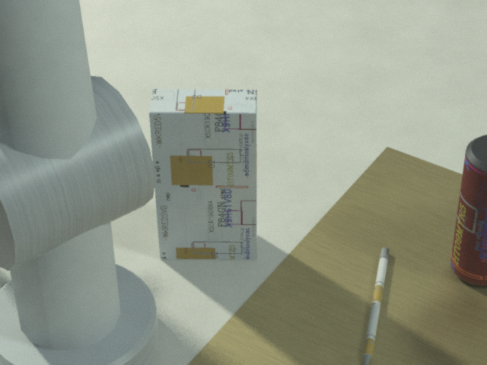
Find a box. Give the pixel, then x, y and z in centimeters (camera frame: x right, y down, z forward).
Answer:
(205,172), at (-3.2, -0.8, 100.5)

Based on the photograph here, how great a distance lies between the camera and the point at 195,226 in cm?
104.4

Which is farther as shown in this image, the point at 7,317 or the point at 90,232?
the point at 7,317

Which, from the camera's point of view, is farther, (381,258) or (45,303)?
(381,258)

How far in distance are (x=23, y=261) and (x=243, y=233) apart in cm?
25.3

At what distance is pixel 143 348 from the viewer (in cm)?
94.7

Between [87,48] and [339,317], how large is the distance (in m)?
0.502

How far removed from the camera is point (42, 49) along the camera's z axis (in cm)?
77.3

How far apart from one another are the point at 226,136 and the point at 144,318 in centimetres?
16.5

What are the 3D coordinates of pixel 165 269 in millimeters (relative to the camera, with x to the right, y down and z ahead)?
(-70, 78, 1060)

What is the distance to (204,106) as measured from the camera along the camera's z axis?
3.191ft

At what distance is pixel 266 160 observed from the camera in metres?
1.182

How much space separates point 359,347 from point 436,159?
0.272 meters

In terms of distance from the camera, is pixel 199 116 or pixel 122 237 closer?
pixel 199 116

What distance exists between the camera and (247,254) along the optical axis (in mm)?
1064

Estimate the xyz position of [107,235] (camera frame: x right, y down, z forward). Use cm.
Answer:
(-10.4, 4.1, 90.3)

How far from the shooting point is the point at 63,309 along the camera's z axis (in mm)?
909

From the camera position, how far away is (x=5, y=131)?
80.8 cm
